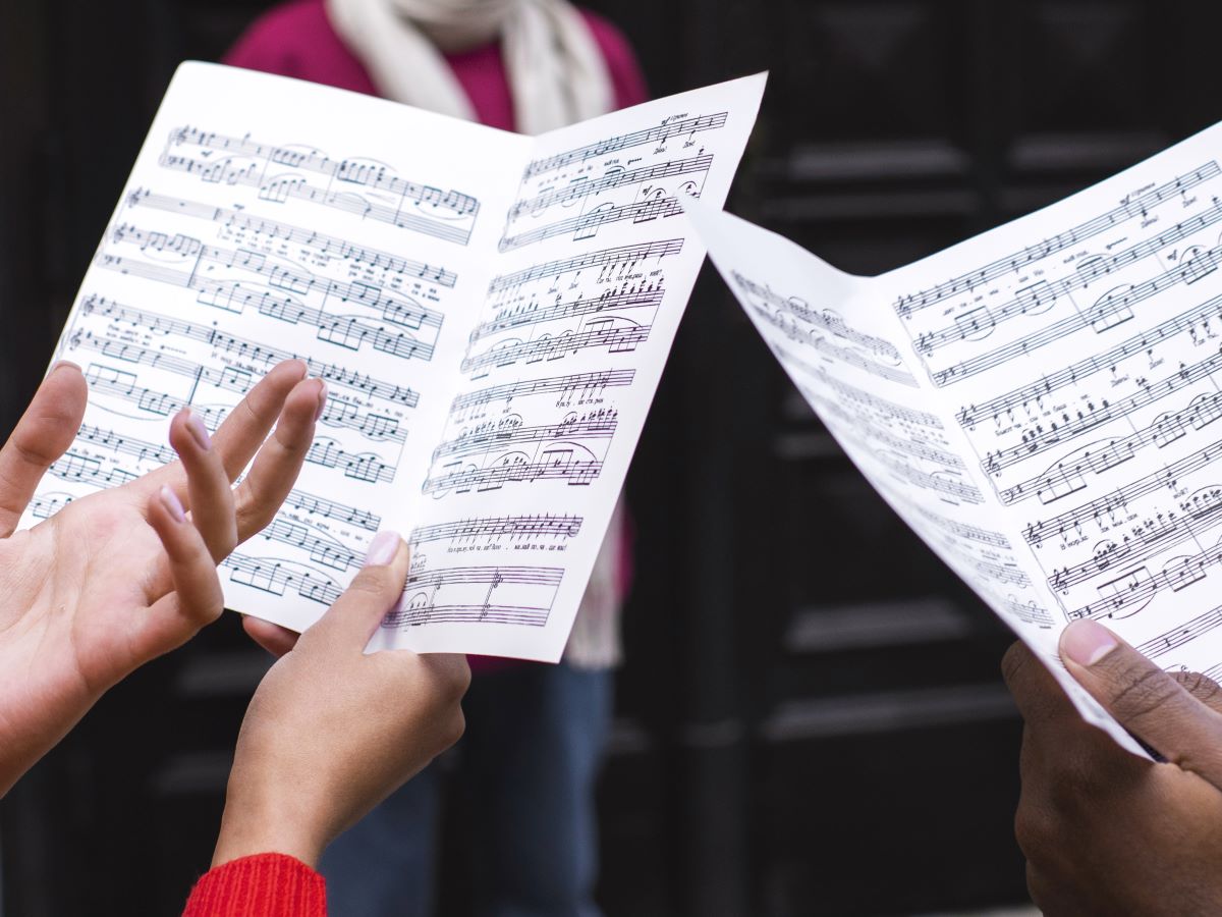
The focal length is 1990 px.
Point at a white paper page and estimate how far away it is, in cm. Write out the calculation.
Pixel: (564, 369)
Endpoints: (457, 648), (677, 96)
Size in the image = sqrt((677 - 457)^2 + (648 - 96)^2) = 594 px
Real size: about 27.1 cm
Distance from the camera = focal length * real size / size in the image = 1990 * 27.1 / 594 = 90.8 cm
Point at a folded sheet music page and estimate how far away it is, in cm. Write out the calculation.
Pixel: (404, 332)
Endpoints: (68, 326), (673, 332)
Size in the image = sqrt((673 - 68)^2 + (332 - 326)^2) = 605 px
Real size: about 29.4 cm
Distance from the camera = focal length * real size / size in the image = 1990 * 29.4 / 605 = 96.7 cm
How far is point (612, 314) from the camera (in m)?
0.897
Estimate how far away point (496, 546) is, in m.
0.901
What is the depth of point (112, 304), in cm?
98.5
